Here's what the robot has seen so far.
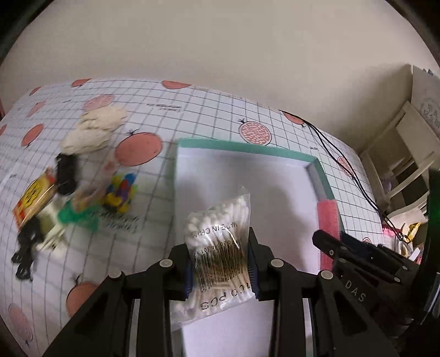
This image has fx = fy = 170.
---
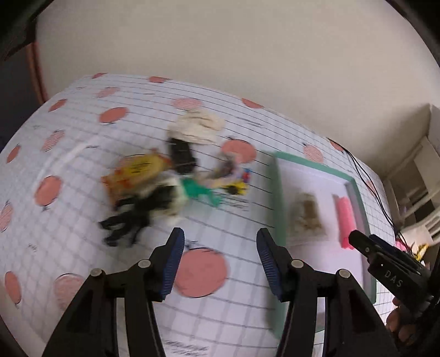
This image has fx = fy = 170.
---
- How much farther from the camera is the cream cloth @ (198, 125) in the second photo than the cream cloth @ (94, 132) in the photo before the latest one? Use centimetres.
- 8.6 cm
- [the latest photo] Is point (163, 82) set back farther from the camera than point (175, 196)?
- yes
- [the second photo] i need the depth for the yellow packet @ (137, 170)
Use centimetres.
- 21.1 cm
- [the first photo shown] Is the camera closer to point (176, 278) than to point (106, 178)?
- yes
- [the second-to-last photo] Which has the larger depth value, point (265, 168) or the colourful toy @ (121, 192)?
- point (265, 168)
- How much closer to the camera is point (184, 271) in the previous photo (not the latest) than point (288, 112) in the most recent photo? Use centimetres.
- 35.1 cm
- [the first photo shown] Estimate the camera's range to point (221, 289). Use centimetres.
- 9.5 cm
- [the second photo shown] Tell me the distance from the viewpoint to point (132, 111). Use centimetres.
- 31.2 cm
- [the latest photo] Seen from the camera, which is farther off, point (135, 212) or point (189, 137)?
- point (189, 137)
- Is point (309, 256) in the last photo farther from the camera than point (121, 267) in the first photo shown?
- yes
